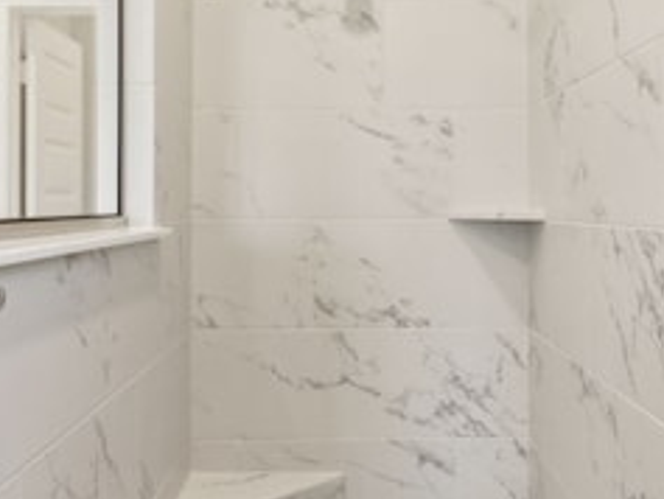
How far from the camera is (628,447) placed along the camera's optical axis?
4.48 ft

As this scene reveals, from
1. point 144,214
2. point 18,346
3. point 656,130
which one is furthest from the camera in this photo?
point 144,214

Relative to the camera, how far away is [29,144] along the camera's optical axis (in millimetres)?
1274

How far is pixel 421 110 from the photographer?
86.0 inches

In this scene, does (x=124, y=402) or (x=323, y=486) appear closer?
(x=124, y=402)

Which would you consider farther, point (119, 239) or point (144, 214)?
point (144, 214)

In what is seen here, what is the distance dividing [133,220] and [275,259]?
505mm

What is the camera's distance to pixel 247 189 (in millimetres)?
2190

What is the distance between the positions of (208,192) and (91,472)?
0.98 meters

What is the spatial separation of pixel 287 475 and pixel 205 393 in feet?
0.95

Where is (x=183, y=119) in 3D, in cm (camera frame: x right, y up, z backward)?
(-36, 32, -208)

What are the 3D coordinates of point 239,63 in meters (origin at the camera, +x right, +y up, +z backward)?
(-0.23, 0.47, -2.18)

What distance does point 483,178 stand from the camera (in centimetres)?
219

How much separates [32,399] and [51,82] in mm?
536

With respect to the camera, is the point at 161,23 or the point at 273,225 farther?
the point at 273,225

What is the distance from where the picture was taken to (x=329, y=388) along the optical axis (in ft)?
7.23

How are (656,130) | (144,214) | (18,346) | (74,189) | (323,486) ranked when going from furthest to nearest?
(323,486) > (144,214) > (74,189) > (656,130) > (18,346)

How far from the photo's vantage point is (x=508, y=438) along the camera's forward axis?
2.18 meters

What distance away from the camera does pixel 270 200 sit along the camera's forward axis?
2.19 metres

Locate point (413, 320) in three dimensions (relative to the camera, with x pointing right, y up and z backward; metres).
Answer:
(0.21, -0.18, -2.19)

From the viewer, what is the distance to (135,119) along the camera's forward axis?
180 centimetres

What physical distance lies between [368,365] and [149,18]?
1.00 metres

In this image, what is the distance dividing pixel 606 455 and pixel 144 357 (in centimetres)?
87
